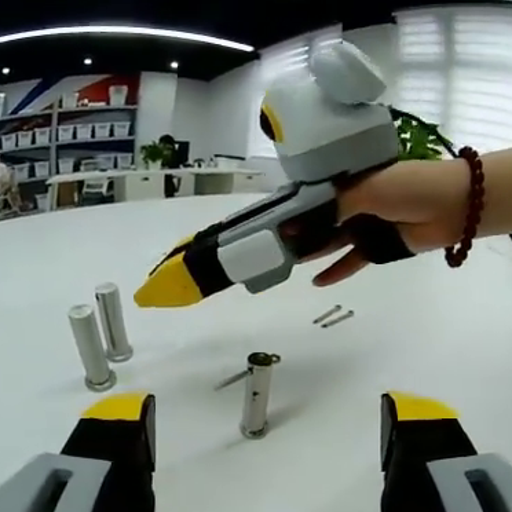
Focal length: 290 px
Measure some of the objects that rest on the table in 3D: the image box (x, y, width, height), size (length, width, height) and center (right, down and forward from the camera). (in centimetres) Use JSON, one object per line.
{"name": "silver metal cylinder", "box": [239, 352, 38, 87], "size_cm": [1.6, 0.8, 6.2], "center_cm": [0.0, 8.4, 15.3]}

